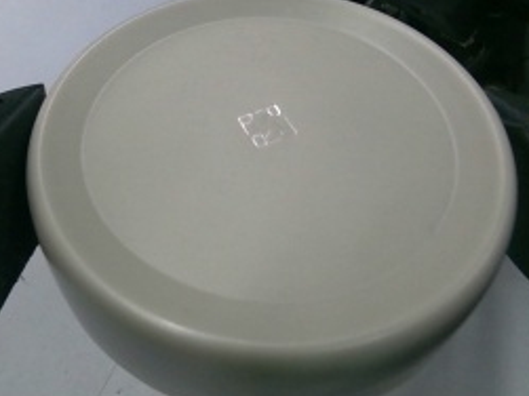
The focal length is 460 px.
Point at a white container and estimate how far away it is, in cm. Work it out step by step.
Position in the image: (270, 173)
Edge pixels: (30, 196), (513, 196)
Apparent span = 513 - 30 = 483 px
Physical span: about 7.5 cm
Distance from the camera = focal length * physical span / apparent span = 460 * 7.5 / 483 = 7.1 cm
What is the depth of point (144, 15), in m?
0.10
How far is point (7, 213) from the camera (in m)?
0.08
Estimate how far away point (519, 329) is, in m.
0.25
